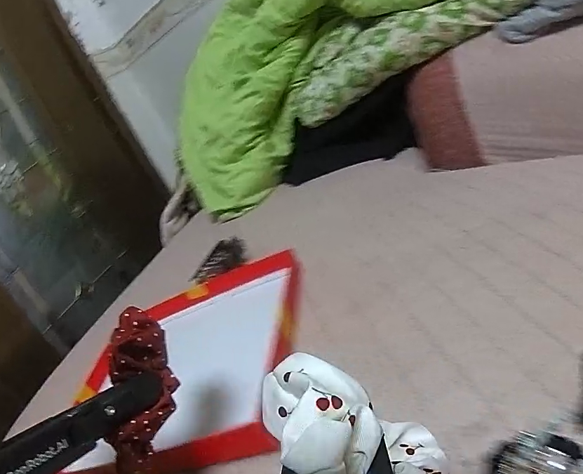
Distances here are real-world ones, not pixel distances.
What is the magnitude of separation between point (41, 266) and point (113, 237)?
0.238 m

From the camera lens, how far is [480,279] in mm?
339

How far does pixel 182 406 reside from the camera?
1.176 ft

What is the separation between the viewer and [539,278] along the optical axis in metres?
0.304

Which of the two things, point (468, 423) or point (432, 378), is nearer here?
point (468, 423)

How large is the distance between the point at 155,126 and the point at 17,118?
1.452 ft

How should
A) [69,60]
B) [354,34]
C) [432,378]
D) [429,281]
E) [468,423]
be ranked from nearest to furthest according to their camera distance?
[468,423] → [432,378] → [429,281] → [354,34] → [69,60]

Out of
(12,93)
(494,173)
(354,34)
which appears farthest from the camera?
(12,93)

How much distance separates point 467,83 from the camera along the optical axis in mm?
556

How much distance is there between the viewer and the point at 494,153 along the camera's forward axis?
56.4 centimetres

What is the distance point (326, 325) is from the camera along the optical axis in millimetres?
383

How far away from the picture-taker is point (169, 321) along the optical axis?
533 millimetres

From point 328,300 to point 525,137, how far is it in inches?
14.66

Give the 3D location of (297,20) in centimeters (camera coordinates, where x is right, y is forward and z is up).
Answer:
(0.3, 69.7, 38.7)

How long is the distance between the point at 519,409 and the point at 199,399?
0.866 feet

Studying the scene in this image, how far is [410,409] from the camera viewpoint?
25.5cm

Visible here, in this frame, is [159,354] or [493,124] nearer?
[159,354]

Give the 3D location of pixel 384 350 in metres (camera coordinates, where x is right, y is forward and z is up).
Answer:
(0.072, 0.319, -0.086)

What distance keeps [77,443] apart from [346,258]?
0.364 meters

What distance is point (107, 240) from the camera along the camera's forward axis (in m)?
1.160

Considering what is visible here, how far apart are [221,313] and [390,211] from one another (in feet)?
0.812

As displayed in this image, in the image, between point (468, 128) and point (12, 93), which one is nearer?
point (468, 128)

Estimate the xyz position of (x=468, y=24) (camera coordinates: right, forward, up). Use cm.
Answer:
(24.0, 53.6, 32.2)
